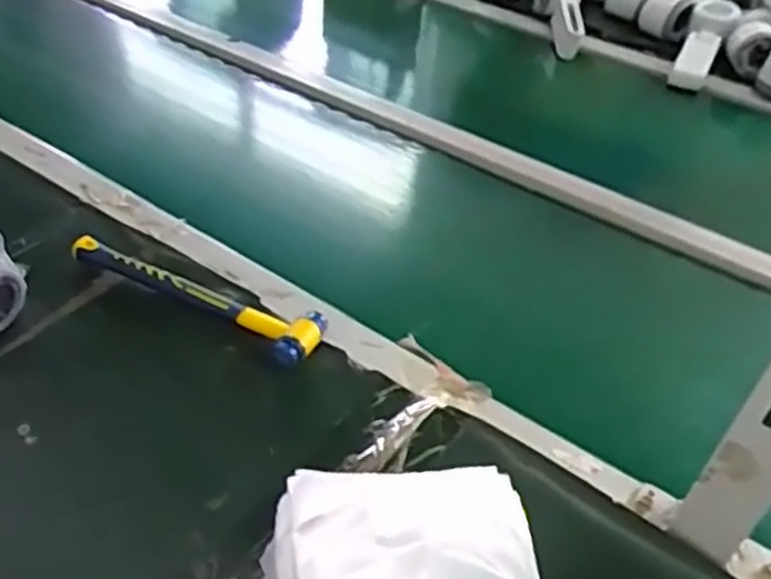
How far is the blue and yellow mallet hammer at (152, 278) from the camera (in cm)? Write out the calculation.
Opposite edges: (72, 254), (322, 339)
True size across the view ≈ 22.8 cm
Size in the image = √((322 - 72)² + (339 - 254)²) = 264 px
Focal length ≈ 810 px
Depth = focal length · true size / size in the image = 810 · 22.8 / 264 = 70.0 cm
